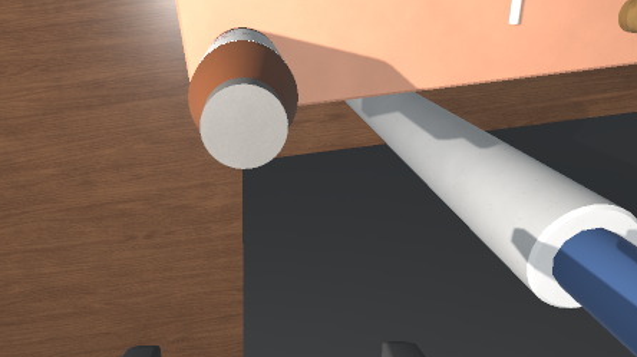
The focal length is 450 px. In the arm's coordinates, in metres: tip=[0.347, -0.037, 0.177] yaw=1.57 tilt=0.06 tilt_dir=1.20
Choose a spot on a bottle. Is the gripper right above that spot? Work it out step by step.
Bottle: at (243, 103)
Where the gripper would land: (251, 110)
Error right in the picture ≈ -0.004 m
Error up in the picture ≈ 0.038 m
Picture right, in the arm's axes = (cos(yaw), sin(yaw)) = (cos(1.57), sin(1.57)) = (0.001, 1.000)
Picture up, in the arm's axes = (-sin(yaw), cos(yaw)) = (-1.000, 0.001)
Move = error right × picture right + error up × picture up = -0.004 × (0.001, 1.000) + 0.038 × (-1.000, 0.001) = (-0.038, -0.004) m
New position = tip + move = (0.347, -0.037) + (-0.038, -0.004) = (0.309, -0.041) m
Length of the move = √((-0.038)² + (-0.004)²) = 0.038 m
Lined up (within 0.02 m)? 0.038 ≥ 0.02, so no
